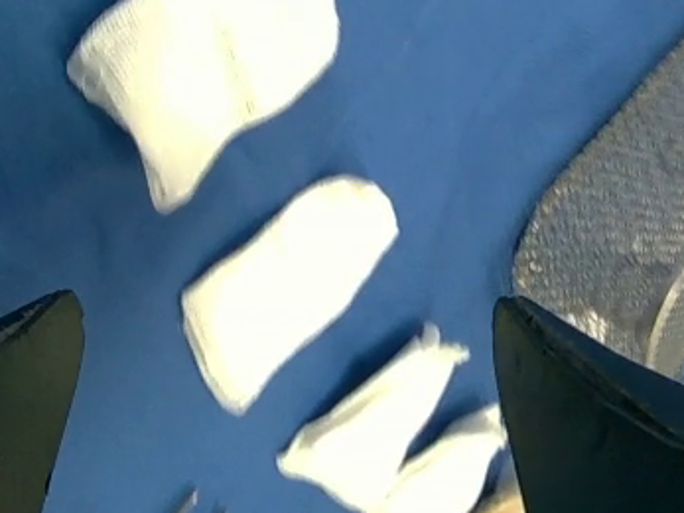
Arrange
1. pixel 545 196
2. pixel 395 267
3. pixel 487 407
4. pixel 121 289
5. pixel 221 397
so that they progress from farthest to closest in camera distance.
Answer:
pixel 487 407
pixel 545 196
pixel 395 267
pixel 221 397
pixel 121 289

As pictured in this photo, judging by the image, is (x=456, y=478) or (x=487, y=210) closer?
(x=487, y=210)

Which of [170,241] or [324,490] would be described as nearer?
[170,241]

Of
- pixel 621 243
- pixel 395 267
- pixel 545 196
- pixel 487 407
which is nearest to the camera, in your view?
pixel 395 267

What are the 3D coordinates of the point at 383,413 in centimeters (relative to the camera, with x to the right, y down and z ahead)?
(1.4, 5.4, 27.0)

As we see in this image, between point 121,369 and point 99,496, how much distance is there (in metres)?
0.04

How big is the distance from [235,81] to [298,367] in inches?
4.15

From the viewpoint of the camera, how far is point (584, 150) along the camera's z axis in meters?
0.33

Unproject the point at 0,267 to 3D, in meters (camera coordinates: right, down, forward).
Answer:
(-0.070, 0.002, 0.158)

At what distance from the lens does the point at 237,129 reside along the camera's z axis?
18.7cm

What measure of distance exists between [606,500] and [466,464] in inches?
9.71

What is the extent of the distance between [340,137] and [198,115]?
5.8cm

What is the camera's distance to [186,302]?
19.8 centimetres

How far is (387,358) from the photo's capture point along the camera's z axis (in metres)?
0.29

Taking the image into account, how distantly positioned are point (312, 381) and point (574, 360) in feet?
0.52

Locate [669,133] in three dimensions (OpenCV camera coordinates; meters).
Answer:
(0.133, -0.050, 0.317)

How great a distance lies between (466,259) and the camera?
0.30 m

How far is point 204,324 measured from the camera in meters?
0.20

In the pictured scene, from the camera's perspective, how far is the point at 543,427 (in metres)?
0.12

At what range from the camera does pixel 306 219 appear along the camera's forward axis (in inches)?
8.52

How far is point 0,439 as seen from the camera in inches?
4.35

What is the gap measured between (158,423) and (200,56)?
103mm

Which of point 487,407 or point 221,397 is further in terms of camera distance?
point 487,407
